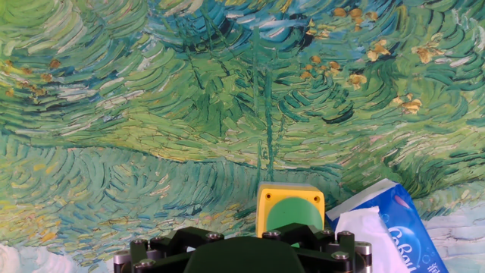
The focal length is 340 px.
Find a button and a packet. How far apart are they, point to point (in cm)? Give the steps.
Button: at (290, 209), depth: about 36.1 cm
Packet: at (383, 227), depth: about 39.0 cm
Difference across the image: about 11.1 cm
Depth difference = 39.0 - 36.1 = 2.9 cm
Straight-line distance = sqrt(difference across the image^2 + depth difference^2) = sqrt(11.1^2 + 2.9^2) = 11.5 cm
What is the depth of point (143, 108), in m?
0.438
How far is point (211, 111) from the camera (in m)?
0.440
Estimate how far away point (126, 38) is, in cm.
43.7
